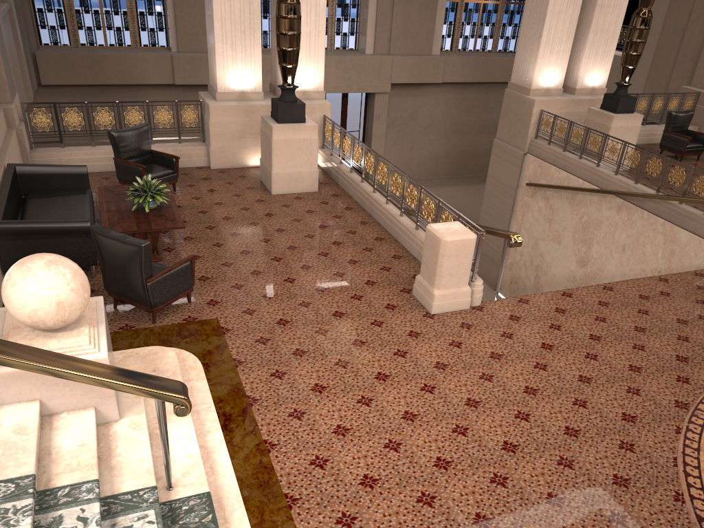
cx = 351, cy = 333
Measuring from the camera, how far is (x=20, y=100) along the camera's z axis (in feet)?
37.5

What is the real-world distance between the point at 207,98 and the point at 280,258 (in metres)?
4.00

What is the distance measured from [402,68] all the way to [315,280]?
12.3 m

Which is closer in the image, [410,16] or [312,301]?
[312,301]

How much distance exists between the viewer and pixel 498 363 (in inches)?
214

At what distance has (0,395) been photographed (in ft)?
12.0

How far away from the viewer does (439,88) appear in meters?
18.1

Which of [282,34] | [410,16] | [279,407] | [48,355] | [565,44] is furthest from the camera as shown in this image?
[410,16]

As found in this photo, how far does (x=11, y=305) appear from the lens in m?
3.64

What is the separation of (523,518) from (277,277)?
3.74 metres

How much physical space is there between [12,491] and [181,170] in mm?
7178

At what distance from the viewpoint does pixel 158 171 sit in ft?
27.1

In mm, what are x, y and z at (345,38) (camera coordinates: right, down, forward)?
(-180, -8120, 16691)

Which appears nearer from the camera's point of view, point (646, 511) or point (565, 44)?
point (646, 511)

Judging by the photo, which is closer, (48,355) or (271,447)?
(48,355)

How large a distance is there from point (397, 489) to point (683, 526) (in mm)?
1876

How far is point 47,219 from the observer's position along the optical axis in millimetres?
6469

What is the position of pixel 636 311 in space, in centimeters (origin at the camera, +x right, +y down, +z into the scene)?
(301, -23, 641)

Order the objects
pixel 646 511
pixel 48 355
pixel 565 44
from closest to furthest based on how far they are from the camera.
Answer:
pixel 48 355 → pixel 646 511 → pixel 565 44

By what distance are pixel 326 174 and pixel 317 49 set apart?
1.92 meters

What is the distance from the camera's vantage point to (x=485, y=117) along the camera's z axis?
753 inches

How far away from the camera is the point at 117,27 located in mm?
14637

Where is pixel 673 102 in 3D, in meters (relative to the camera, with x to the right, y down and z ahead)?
(6.77, -4.86, 12.76)
